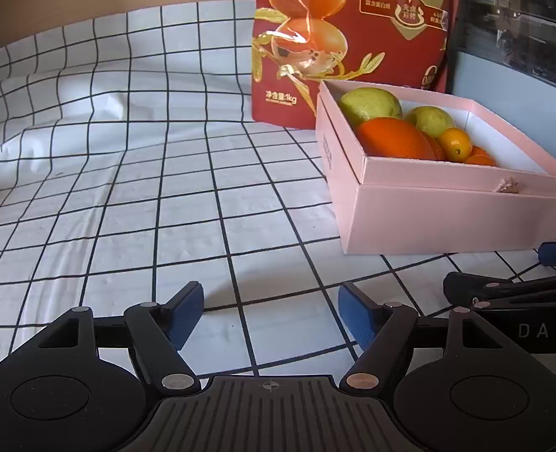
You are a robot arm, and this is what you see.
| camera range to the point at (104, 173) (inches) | 11 |
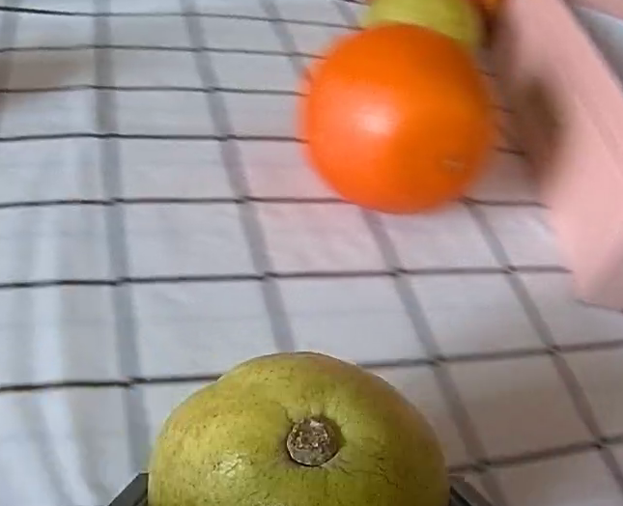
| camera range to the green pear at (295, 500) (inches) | 4 |
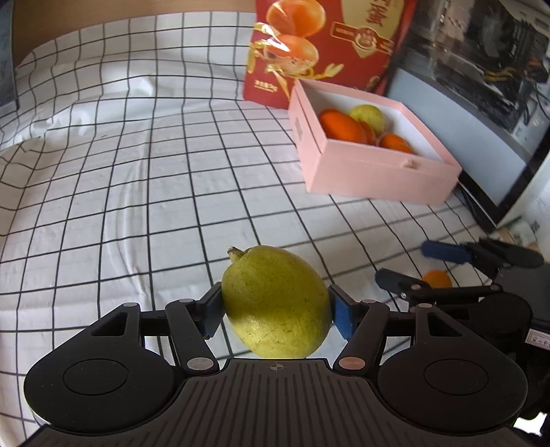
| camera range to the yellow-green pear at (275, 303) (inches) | 4 |
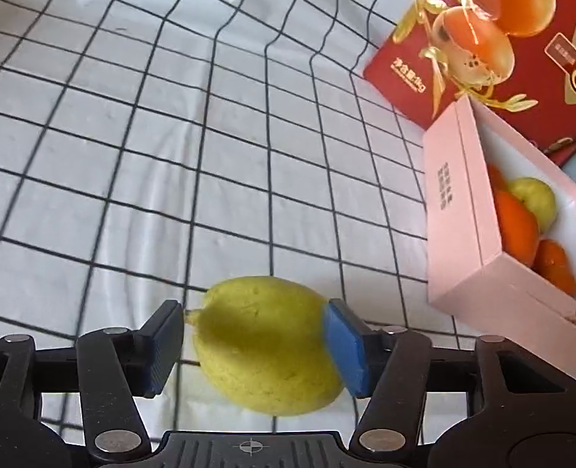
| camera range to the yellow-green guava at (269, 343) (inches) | 6 |
